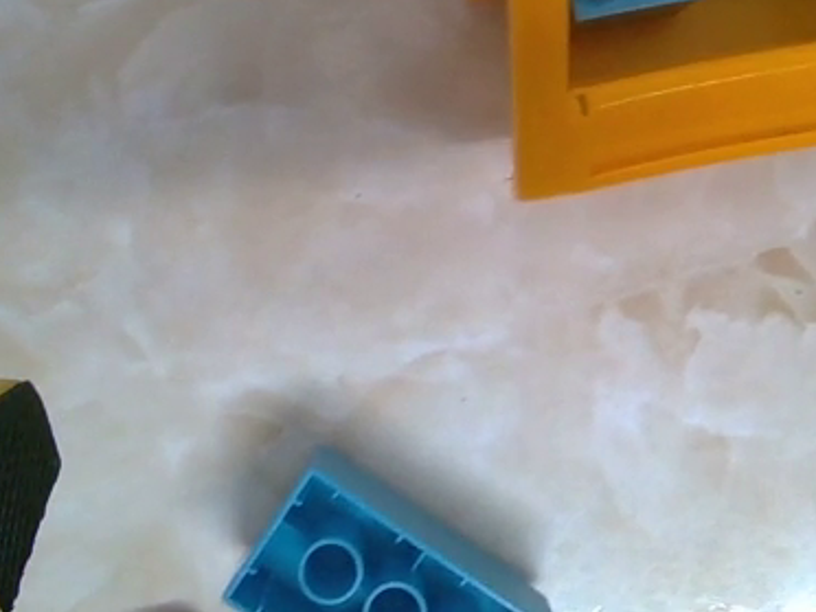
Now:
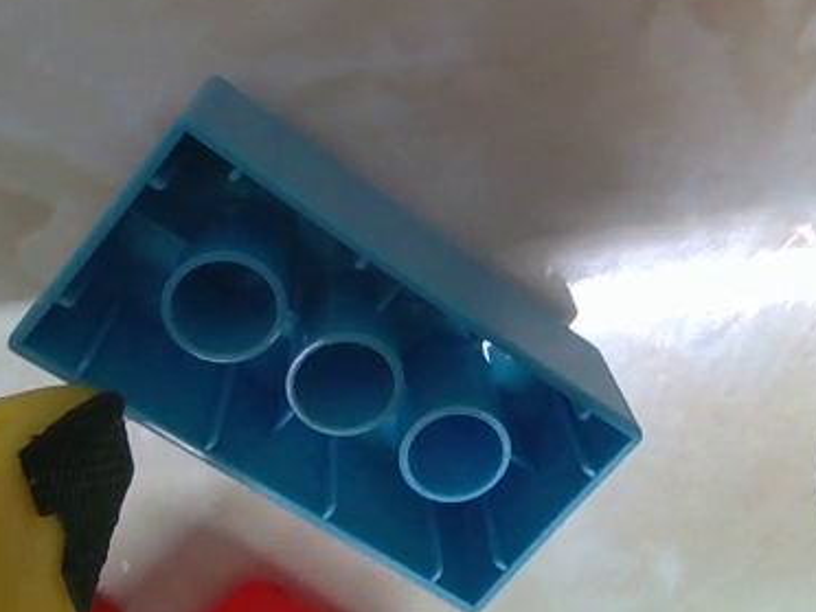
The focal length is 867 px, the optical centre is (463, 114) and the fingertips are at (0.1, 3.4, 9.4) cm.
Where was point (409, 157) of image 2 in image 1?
[471, 400]
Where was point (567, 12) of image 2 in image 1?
[554, 313]
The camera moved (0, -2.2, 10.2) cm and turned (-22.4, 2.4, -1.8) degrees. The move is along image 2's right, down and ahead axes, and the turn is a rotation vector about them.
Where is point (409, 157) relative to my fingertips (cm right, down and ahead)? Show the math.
Same point in image 1: (471, 400)
Lens distortion: small
Without the rotation = (471, 400) rotated by (22.4, -2.4, 1.8) degrees = (431, 51)
Disparity in y = 51 − 157 = -106 px
Pixels from centre = 51 − 114 = -63 px
Depth = (focal length × move down − pixels from centre × move ahead) ÷ disparity = (867 × (-2.2) − (-63) × 10.2) ÷ (-106) = (-1907.4 − (-642.6)) ÷ (-106) = -1264.8 ÷ (-106) = 11.9 cm
Right of the camera = (x − centre x) × depth ÷ focal length = (409 − 463) × 11.9 ÷ 867 = -0.7 cm
Down from the camera = (y − centre y) × depth ÷ focal length = (157 − 114) × 11.9 ÷ 867 = 0.6 cm
From the fingertips = (right, down, depth) − fingertips = (-0.7, 0.6, 11.9) − (0.1, 3.4, 9.4) = (-0.8, -2.8, 2.5) cm
Is that point where the fingertips would close? no
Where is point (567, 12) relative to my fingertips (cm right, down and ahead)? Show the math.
Same point in image 1: (554, 313)
Lens distortion: small
Without the rotation = (554, 313) rotated by (22.4, -2.4, 1.8) degrees = (515, -29)
Disparity in x = 515 − 567 = -52 px
Pixels from centre = 515 − 463 = 52 px
Depth = (focal length × move right − pixels from centre × move ahead) ÷ disparity = (867 × 0 − 52 × 10.2) ÷ (-52) = (0 − 530.4) ÷ (-52) = -530.4 ÷ (-52) = 10.2 cm
Right of the camera = (x − centre x) × depth ÷ focal length = (567 − 463) × 10.2 ÷ 867 = 1.2 cm
Down from the camera = (y − centre y) × depth ÷ focal length = (12 − 114) × 10.2 ÷ 867 = -1.2 cm
From the fingertips = (right, down, depth) − fingertips = (1.2, -1.2, 10.2) − (0.1, 3.4, 9.4) = (1.1, -4.6, 0.8) cm
Is that point where the fingertips would close? no
